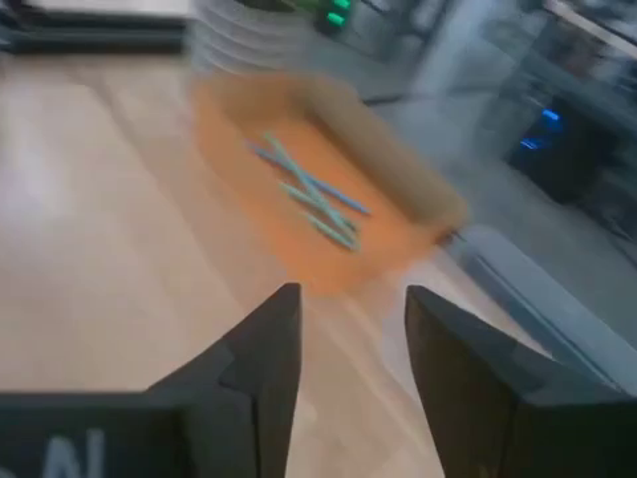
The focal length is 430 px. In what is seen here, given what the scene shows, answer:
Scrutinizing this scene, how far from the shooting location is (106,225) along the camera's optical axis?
0.35 meters

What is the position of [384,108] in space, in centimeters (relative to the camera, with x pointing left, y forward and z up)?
(-41.8, 274.7, 83.3)

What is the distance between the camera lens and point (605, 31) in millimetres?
2633

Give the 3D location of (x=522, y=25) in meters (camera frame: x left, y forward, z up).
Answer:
(-1.591, 3.346, 1.663)

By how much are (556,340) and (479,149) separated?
2.65 m

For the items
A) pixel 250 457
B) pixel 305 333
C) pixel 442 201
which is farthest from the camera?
pixel 442 201

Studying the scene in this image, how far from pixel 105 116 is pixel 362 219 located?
29.8 cm

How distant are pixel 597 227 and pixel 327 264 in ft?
9.27

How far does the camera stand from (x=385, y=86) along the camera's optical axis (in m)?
2.95

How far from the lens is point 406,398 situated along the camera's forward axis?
1.107 ft

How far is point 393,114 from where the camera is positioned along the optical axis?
2.73 meters

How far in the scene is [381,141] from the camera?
1.663ft

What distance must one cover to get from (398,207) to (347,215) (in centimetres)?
7.4

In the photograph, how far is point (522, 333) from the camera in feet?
1.43

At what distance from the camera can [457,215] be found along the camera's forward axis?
43.1 cm

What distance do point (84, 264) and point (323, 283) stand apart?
0.19 m

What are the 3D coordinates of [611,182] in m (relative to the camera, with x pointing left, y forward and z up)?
(-1.887, 2.764, 0.364)

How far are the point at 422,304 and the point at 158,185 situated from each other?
36.1 centimetres

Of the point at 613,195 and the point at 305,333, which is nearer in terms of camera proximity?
the point at 305,333

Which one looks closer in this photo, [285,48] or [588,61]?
[285,48]

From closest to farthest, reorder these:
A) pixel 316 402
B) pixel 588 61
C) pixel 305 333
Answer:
pixel 316 402 < pixel 305 333 < pixel 588 61

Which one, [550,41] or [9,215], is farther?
[550,41]

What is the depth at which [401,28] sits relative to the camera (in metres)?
3.43
